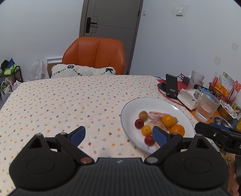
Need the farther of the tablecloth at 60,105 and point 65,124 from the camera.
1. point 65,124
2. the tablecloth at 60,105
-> 2
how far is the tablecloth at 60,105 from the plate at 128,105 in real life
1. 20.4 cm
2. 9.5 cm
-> 1
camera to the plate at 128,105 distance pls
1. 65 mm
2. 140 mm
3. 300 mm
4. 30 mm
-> 3
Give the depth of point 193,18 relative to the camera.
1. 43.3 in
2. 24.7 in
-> 2
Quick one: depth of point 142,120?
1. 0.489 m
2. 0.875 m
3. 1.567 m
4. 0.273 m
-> 4
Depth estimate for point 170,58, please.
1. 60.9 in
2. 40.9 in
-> 2
